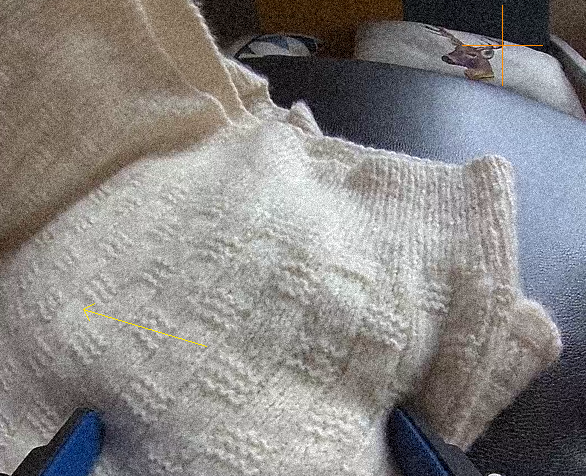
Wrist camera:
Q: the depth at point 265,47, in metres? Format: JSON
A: {"estimate_m": 0.763}
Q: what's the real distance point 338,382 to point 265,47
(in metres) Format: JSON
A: {"estimate_m": 0.842}
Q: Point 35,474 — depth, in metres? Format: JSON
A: {"estimate_m": 0.053}
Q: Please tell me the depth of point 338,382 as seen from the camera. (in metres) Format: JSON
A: {"estimate_m": 0.105}
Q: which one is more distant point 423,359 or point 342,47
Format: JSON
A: {"estimate": "point 342,47"}
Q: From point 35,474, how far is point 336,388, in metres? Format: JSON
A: {"estimate_m": 0.095}
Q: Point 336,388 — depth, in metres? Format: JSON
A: {"estimate_m": 0.104}
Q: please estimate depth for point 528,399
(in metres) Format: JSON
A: {"estimate_m": 0.137}
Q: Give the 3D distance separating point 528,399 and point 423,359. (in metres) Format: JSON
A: {"estimate_m": 0.093}
